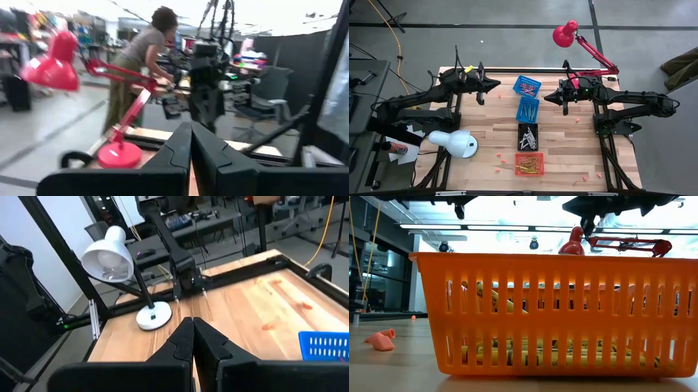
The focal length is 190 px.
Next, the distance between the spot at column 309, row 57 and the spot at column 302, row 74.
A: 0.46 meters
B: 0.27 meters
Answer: B
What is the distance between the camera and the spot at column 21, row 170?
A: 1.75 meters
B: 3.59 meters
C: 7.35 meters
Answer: A
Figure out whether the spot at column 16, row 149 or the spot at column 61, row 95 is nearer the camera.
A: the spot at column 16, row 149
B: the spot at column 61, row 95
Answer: A
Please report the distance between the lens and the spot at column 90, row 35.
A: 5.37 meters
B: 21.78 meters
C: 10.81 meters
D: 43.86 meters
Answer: A
